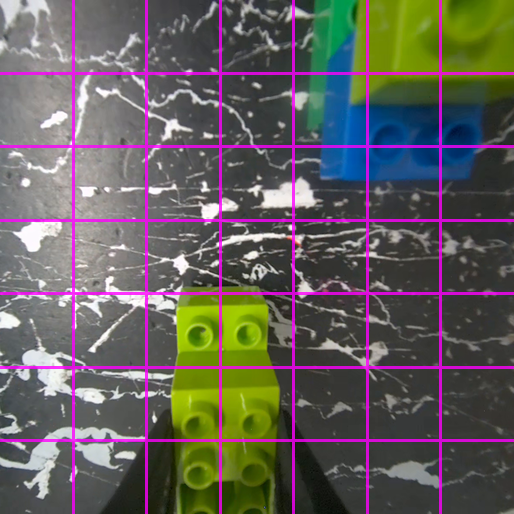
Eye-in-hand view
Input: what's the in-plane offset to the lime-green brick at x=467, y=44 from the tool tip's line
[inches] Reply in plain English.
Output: 1.5 inches right and 3.8 inches up in the gripper frame.
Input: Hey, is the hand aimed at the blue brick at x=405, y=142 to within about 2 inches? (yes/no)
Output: No.
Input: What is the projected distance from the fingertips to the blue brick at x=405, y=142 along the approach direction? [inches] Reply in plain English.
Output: 0.3 inches.
